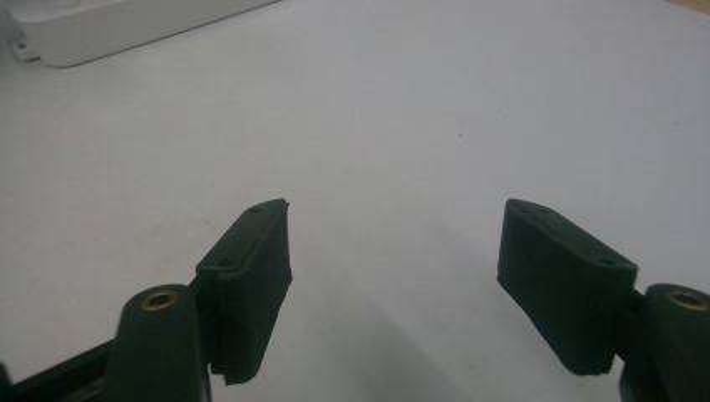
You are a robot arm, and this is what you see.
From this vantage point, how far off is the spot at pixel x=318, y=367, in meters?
0.129 meters
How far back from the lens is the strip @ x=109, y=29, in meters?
0.251 meters
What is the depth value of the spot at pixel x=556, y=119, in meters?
0.219 meters
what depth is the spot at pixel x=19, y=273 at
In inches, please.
5.9 inches
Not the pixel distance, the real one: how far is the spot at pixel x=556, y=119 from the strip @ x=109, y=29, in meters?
0.303 meters
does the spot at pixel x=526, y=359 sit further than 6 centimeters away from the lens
Yes
